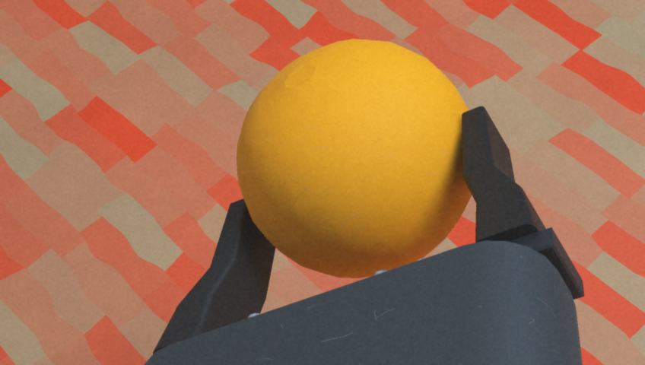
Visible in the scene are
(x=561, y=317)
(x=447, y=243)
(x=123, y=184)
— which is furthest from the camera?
(x=123, y=184)

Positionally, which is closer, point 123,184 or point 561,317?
point 561,317

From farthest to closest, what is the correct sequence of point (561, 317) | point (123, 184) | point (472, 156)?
point (123, 184), point (472, 156), point (561, 317)

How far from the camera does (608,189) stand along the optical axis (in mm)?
539

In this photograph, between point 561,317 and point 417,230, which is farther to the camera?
point 417,230

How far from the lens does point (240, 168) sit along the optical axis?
0.29 meters

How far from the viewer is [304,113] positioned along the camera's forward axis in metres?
0.28

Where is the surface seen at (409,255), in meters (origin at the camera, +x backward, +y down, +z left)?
(-0.290, 0.020, -0.023)

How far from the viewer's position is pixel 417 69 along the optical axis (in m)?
0.29

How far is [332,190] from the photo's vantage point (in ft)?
0.90

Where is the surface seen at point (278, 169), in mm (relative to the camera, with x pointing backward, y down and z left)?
(-280, -3, 11)

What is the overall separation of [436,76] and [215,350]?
3.74 inches

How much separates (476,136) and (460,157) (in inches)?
0.40

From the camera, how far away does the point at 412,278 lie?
0.23m

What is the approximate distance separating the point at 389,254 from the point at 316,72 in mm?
51

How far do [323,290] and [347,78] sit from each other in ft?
0.82

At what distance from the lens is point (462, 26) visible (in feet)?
2.03

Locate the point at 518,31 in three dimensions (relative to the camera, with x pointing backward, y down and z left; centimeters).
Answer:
(-61.2, -8.5, -11.0)

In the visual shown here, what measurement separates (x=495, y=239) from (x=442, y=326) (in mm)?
32

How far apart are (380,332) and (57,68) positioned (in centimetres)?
44.2

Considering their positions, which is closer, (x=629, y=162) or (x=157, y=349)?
(x=157, y=349)

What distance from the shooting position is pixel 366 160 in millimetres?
272

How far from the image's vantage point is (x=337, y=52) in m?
0.29
